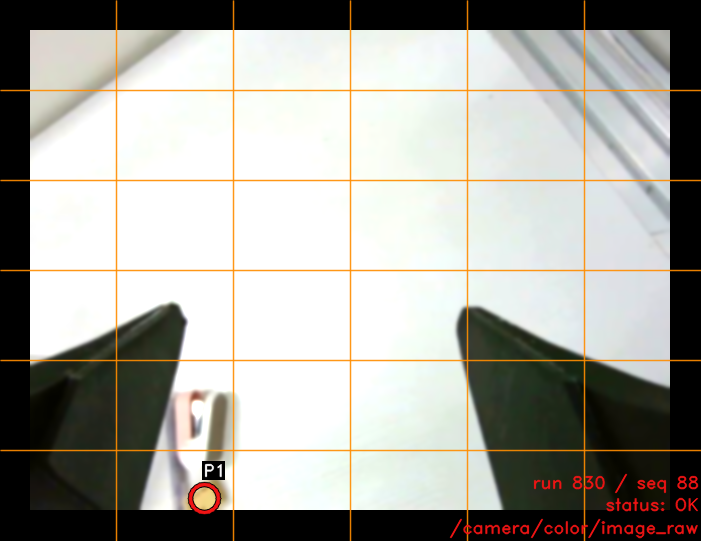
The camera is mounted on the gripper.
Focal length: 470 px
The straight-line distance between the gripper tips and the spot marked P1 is 32.5 cm.
